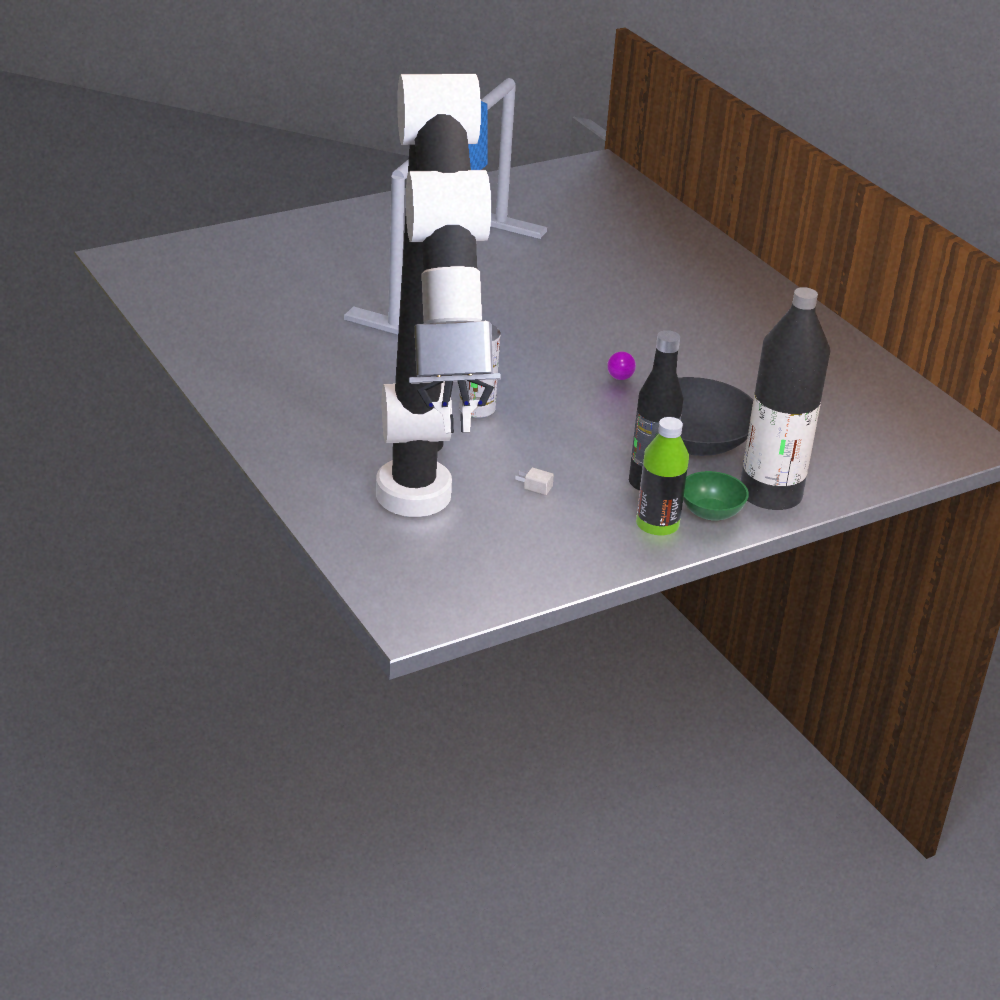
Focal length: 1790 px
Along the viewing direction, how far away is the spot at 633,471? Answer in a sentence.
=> That's 2.4 m.
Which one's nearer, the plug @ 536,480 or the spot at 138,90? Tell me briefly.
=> Closer: the plug @ 536,480
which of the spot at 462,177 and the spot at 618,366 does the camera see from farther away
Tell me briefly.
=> The spot at 618,366, I'd say.
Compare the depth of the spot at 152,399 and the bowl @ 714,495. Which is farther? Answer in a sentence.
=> My answer is the spot at 152,399.
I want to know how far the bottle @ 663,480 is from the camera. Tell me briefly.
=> About 2.3 m from the camera.
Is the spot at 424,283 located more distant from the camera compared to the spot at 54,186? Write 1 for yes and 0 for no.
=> 0
